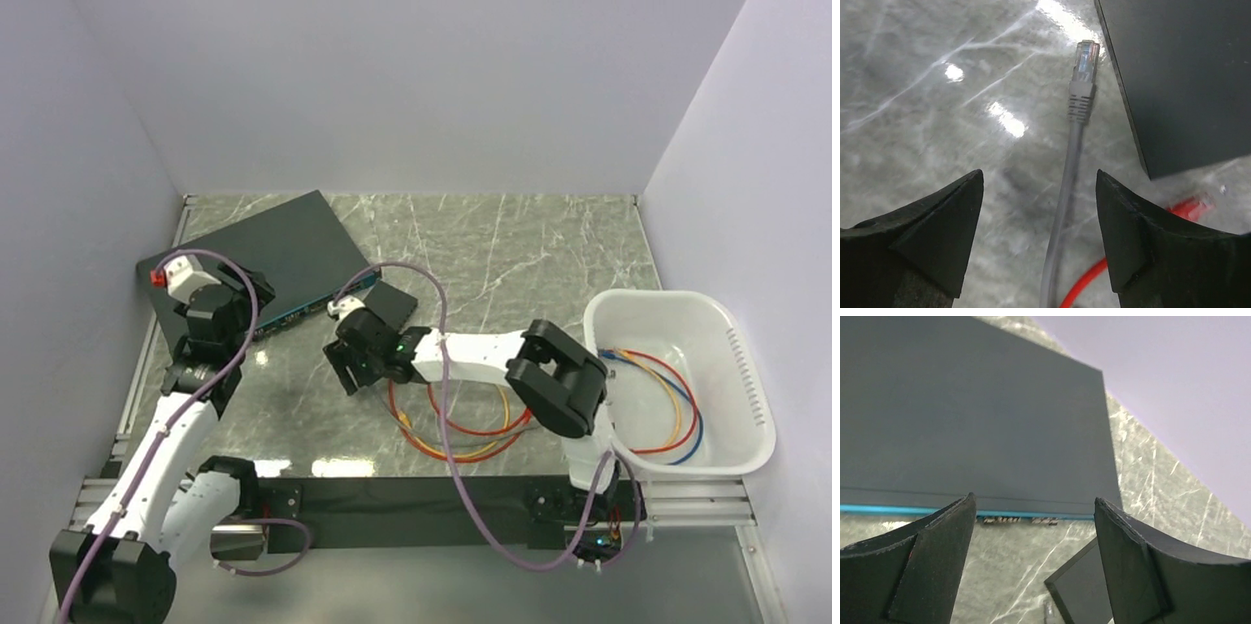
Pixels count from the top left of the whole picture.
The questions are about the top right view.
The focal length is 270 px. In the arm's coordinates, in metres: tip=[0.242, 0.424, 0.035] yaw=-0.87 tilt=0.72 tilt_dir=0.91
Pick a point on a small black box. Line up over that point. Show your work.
Small black box: at (1187, 70)
Where the gripper would land: (1045, 168)
Gap right in the image ~ 0.071 m
Gap up in the image ~ 0.056 m
Image right, in the arm's axes = (cos(yaw), sin(yaw)) = (cos(-0.87), sin(-0.87)) = (0.645, -0.764)
Image up, in the arm's axes = (-sin(yaw), cos(yaw)) = (0.764, 0.645)
Move = gap right * image right + gap up * image up = 0.071 * (0.645, -0.764) + 0.056 * (0.764, 0.645) = (0.089, -0.018) m
New position = tip + move = (0.242, 0.424) + (0.089, -0.018) = (0.331, 0.406) m
Length of the move = sqrt(0.089**2 + (-0.018)**2) = 0.091 m
Lined up to begin with (within 0.02 m)? 0.091 >= 0.02, so no
